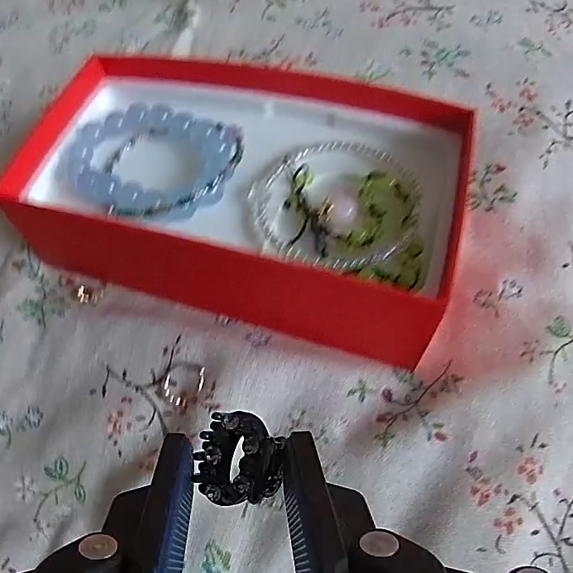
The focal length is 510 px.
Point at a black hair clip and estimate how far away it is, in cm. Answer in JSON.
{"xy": [258, 479], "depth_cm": 12.0}
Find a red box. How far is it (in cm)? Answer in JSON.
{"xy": [369, 318], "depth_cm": 16.6}
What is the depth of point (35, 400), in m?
0.209
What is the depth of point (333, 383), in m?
0.192
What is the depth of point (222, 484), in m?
0.123
